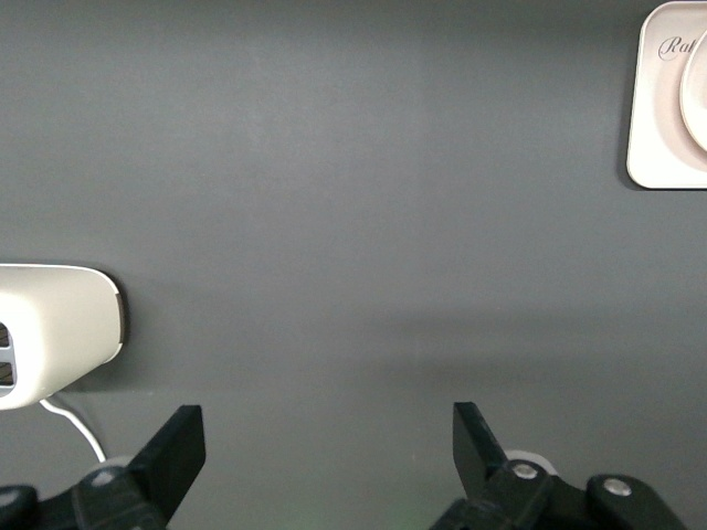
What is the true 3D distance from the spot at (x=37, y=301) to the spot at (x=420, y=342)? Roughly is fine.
45 centimetres
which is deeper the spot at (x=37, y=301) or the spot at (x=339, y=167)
The spot at (x=339, y=167)
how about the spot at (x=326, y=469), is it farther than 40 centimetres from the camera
Yep
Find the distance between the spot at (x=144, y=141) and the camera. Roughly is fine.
55 centimetres
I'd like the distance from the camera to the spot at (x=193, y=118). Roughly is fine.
55 centimetres
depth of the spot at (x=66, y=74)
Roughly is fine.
54 centimetres
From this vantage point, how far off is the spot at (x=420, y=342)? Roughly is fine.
59 centimetres
